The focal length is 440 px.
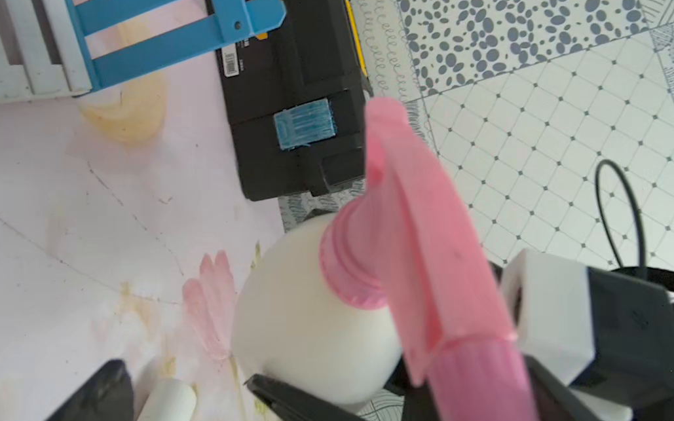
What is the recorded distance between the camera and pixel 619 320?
14.6 centimetres

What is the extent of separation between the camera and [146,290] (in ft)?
1.194

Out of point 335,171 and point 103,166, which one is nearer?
point 103,166

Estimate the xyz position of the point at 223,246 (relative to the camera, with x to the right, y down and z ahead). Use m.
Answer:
(-0.129, 0.034, 0.503)

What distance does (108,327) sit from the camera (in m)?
0.319

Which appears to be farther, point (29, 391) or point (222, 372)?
point (222, 372)

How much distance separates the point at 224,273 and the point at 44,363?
0.770 ft

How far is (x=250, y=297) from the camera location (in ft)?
0.668

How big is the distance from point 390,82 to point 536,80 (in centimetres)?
22.7

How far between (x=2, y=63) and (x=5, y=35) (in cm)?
2.8

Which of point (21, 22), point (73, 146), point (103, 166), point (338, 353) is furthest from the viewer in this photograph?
point (103, 166)

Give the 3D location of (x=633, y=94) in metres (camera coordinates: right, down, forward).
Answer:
(0.436, -0.164, 0.651)

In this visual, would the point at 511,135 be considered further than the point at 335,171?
Yes

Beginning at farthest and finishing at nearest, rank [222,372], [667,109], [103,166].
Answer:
[667,109] → [222,372] → [103,166]

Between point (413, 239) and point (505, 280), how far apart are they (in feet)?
0.258

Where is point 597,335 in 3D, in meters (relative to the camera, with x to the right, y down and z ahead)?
(0.077, 0.033, 0.143)

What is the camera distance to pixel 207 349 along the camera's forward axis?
0.440 metres

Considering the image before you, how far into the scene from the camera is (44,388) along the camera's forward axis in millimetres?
266

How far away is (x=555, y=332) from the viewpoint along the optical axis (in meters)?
0.142

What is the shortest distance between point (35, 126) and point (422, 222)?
28.8 centimetres

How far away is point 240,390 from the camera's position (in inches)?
19.17

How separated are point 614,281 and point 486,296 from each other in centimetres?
9.1

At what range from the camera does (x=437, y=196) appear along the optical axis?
0.099 metres
